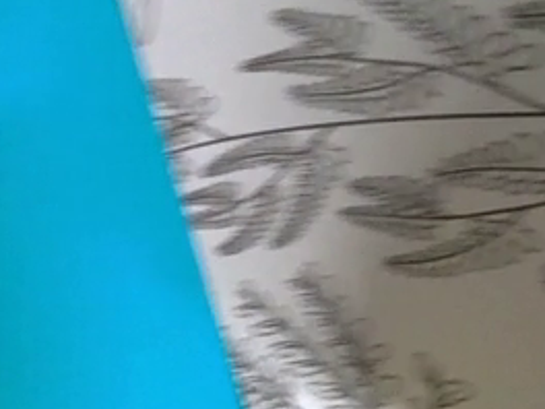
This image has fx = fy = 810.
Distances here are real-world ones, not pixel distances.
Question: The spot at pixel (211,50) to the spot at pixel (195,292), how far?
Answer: Around 0.035 m, point to point.

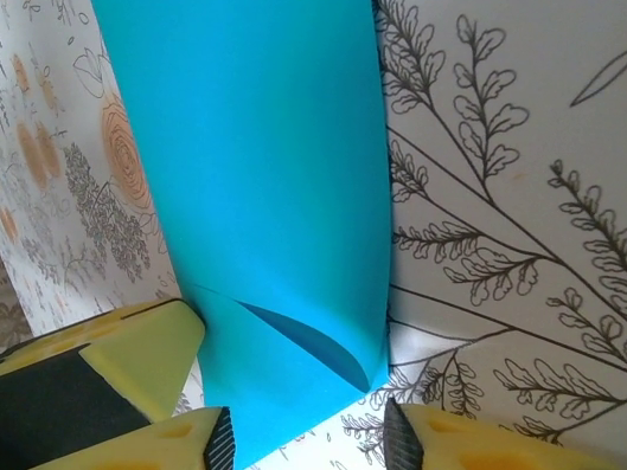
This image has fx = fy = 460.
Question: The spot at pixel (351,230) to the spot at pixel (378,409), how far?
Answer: Around 0.045 m, point to point.

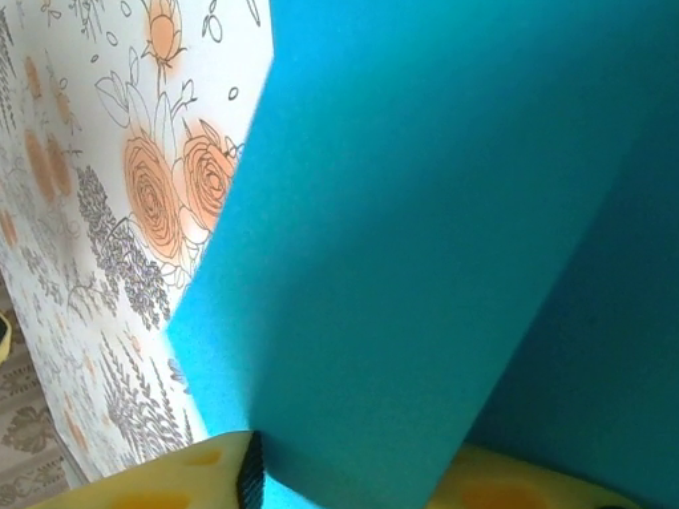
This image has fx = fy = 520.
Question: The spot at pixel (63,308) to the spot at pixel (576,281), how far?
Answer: Around 0.350 m, point to point.

